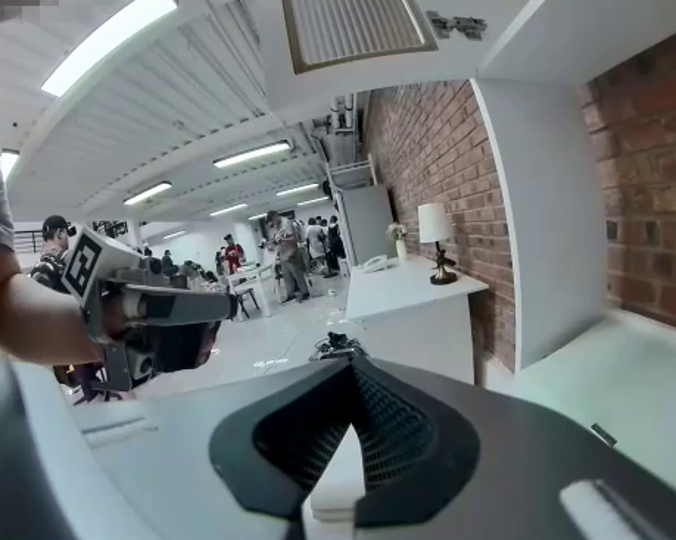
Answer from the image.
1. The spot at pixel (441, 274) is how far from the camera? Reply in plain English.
From the viewpoint of this photo, the spot at pixel (441, 274) is 3.3 feet away.
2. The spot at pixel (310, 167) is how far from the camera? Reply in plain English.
From the viewpoint of this photo, the spot at pixel (310, 167) is 12.4 feet away.
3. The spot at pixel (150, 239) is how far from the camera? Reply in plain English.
From the viewpoint of this photo, the spot at pixel (150, 239) is 13.9 feet away.
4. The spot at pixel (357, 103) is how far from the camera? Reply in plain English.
From the viewpoint of this photo, the spot at pixel (357, 103) is 7.5 feet away.
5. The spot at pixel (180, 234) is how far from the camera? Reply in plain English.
From the viewpoint of this photo, the spot at pixel (180, 234) is 13.7 feet away.
